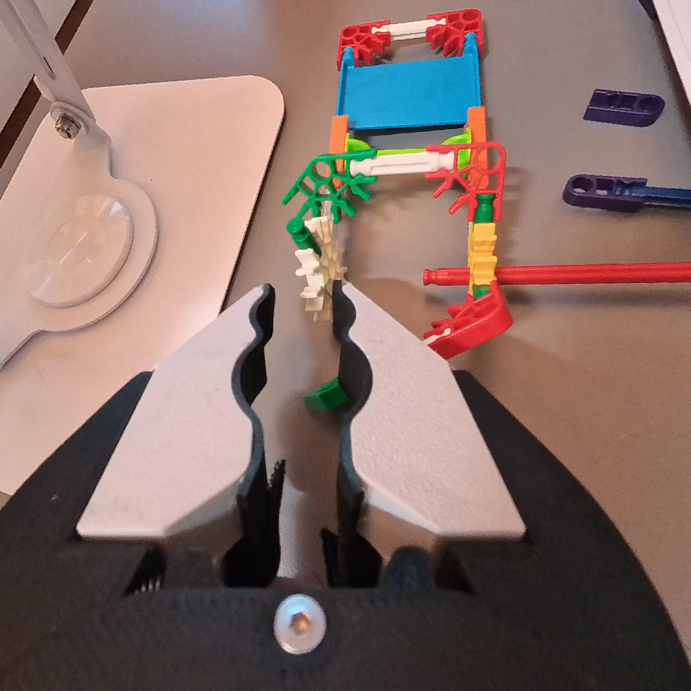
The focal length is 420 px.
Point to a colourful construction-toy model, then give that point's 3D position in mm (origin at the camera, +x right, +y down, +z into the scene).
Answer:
[408,95], at (26, -111, 185)

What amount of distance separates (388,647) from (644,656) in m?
0.031

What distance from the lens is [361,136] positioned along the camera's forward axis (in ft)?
0.623

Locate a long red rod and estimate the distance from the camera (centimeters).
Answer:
(617, 272), 13.9 centimeters

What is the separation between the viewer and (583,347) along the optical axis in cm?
14.7

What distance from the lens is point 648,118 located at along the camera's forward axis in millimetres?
162

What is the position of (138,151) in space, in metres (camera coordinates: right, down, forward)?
(-0.114, -0.107, 0.216)

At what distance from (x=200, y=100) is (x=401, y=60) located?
107 millimetres

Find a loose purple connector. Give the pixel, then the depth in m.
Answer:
(623, 106), 0.168 m

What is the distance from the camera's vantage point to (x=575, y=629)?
0.057m

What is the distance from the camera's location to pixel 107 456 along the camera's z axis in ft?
0.233

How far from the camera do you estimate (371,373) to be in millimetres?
95

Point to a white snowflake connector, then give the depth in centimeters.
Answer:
[318, 264], 13.8 centimeters

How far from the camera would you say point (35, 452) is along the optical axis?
0.171m

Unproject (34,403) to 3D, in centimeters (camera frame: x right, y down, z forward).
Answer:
(-14.2, 2.6, 17.9)

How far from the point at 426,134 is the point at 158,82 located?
0.549 ft

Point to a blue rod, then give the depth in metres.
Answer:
[671,199], 0.149 metres

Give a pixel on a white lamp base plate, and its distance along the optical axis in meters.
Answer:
(127, 209), 0.196 meters

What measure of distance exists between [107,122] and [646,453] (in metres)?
0.295

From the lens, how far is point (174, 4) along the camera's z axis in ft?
0.843
